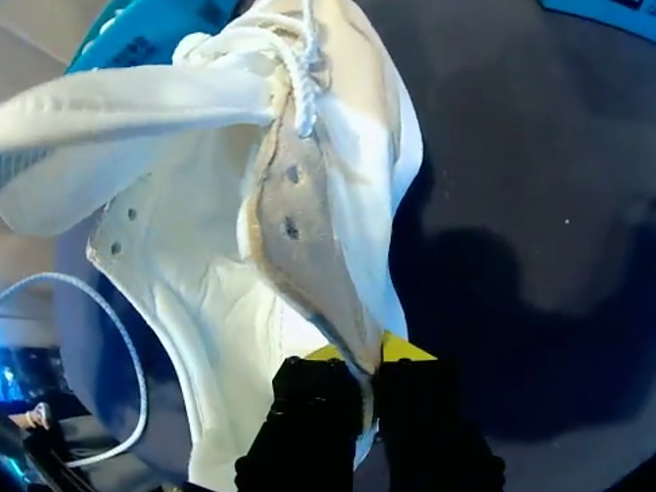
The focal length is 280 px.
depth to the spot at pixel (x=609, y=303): 13.4 centimetres.
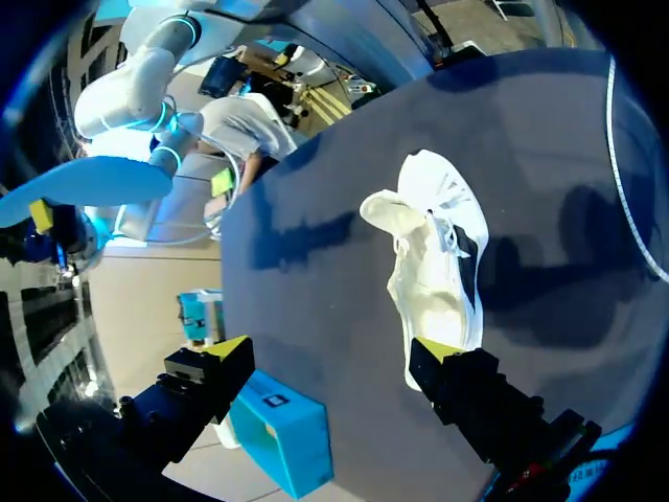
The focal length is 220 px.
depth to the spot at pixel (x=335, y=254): 42.6 centimetres.
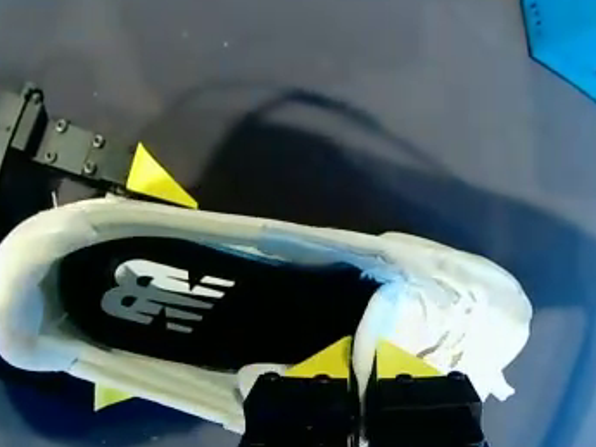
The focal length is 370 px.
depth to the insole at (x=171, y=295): 15.7 centimetres.
